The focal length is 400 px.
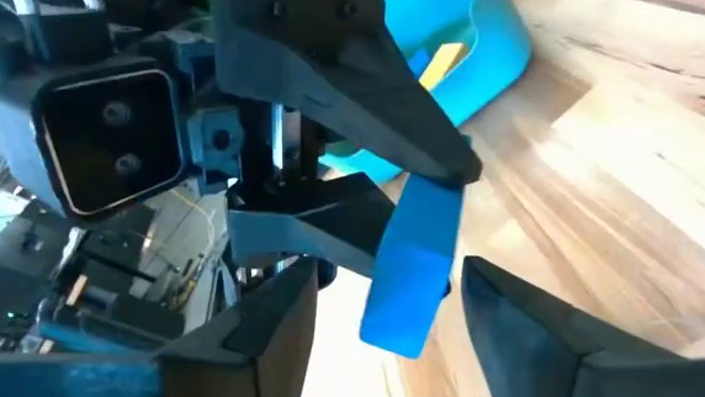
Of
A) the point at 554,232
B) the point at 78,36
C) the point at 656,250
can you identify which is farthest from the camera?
the point at 554,232

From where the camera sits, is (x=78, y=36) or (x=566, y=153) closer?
(x=78, y=36)

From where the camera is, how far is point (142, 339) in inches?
63.60

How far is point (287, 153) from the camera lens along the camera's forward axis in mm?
153

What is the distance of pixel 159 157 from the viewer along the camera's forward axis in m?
0.141

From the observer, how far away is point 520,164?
0.255 metres

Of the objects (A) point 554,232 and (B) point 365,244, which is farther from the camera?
(A) point 554,232

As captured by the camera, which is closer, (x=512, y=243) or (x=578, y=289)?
(x=578, y=289)

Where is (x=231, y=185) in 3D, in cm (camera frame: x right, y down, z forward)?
(-4.7, -0.5, 15.5)

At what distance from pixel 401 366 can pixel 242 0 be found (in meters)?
0.221

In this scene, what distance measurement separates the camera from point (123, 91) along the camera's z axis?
126 mm

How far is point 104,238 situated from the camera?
407.5 cm

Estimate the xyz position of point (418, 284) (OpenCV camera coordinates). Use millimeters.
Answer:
(12, 16, 75)

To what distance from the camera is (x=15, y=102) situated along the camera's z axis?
11.1 cm

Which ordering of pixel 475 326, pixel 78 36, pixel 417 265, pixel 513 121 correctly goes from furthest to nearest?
pixel 513 121, pixel 78 36, pixel 475 326, pixel 417 265

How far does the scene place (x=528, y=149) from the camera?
256 millimetres

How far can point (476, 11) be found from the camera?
25.0cm

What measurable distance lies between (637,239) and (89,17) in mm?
229

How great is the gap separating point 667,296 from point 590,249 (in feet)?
0.127

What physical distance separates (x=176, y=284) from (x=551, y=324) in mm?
4174

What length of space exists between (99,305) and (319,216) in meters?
3.956

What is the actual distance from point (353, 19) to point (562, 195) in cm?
15.9

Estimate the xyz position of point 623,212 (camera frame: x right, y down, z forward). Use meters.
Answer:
(0.131, 0.007, 0.190)
